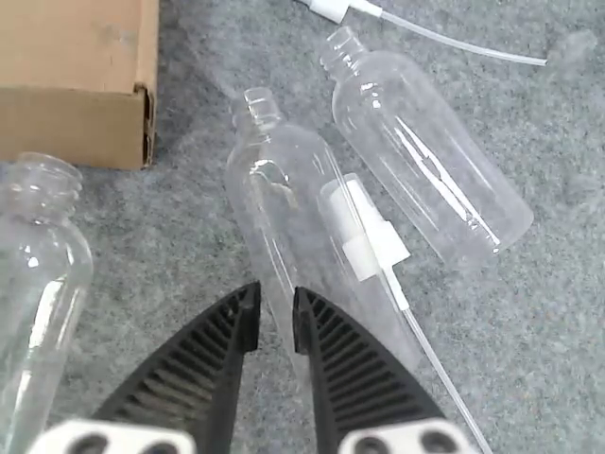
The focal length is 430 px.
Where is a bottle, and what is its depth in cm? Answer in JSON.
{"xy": [393, 117], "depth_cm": 20.6}
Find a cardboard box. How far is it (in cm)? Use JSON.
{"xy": [108, 109], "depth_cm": 12.2}
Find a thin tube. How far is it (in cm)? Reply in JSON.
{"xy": [526, 61], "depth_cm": 24.7}
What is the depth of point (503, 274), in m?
0.200
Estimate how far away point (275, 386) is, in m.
0.155
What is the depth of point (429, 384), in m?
0.175
